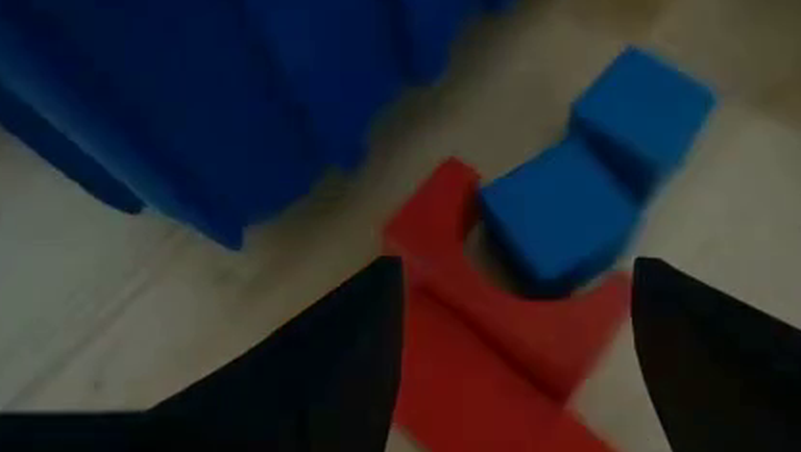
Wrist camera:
gripper aim correction toward the red arch block at (473, 316) - left 9 mm; down 23 mm
the blue block at (559, 220) fingertip range - 42 mm
camera range to the red arch block at (473, 316) - 142 mm
